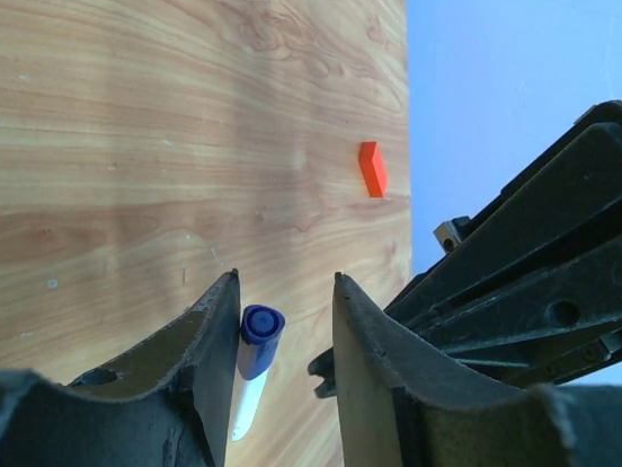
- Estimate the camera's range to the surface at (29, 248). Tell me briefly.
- 138 millimetres.
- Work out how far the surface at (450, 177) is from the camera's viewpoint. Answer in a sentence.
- The depth is 671 millimetres.
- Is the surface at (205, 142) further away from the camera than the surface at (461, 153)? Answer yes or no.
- no
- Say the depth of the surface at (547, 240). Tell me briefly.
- Maybe 151 millimetres.
